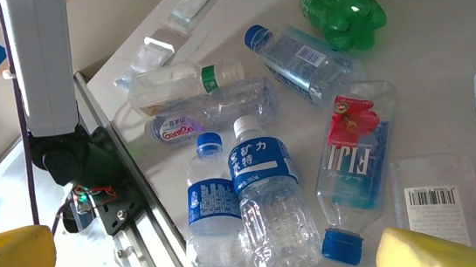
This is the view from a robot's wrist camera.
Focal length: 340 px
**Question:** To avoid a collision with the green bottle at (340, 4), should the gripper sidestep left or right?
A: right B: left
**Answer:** B

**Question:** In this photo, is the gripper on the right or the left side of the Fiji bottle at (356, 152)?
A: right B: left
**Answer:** B

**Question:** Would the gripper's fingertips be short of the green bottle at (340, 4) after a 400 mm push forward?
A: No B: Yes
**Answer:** A

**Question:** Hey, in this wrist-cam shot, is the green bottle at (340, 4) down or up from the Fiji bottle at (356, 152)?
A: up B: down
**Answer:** A

